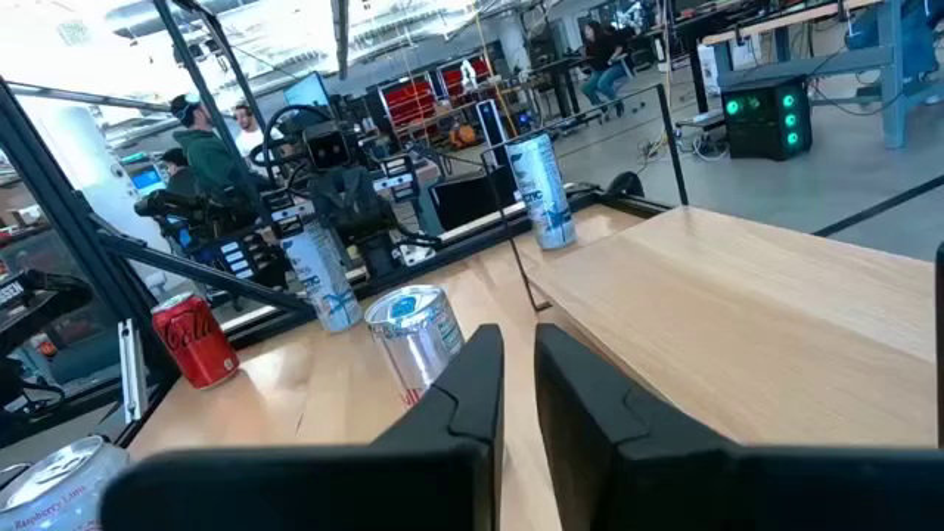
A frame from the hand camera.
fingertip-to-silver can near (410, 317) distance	7 inches
